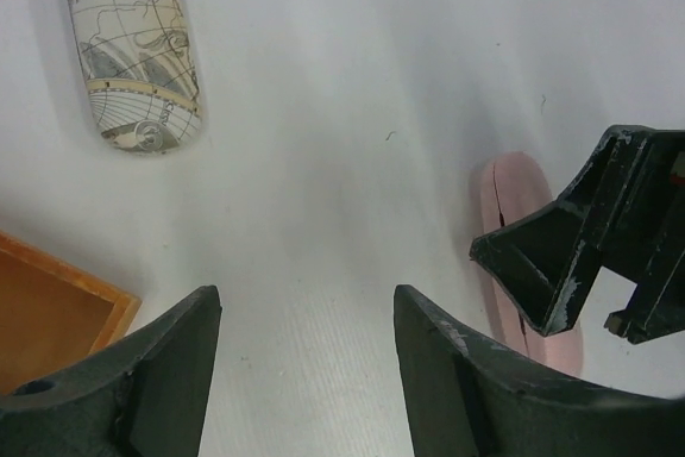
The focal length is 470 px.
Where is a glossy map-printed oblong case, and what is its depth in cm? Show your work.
Location: (132, 52)
Opposite edges: (78, 58), (190, 37)
Size in the image = √((190 - 78)² + (58 - 37)²) = 114 px
Real size ≈ 6.2 cm
Distance from the camera = focal length · real size / size in the image = 470 · 6.2 / 114 = 25.6 cm
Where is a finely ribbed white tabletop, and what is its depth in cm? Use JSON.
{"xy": [316, 130], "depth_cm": 30.9}
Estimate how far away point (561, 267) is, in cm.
22.1
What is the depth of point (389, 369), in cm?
29.7
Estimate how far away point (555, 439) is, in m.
0.051
